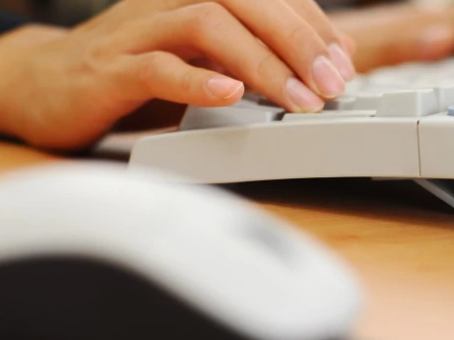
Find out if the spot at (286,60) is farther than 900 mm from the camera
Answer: nope
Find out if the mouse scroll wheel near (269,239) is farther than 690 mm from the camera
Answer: nope
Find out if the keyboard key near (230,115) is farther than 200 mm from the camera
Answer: yep
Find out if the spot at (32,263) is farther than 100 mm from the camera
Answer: yep
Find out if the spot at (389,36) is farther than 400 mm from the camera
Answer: yep
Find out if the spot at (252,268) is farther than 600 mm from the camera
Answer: nope
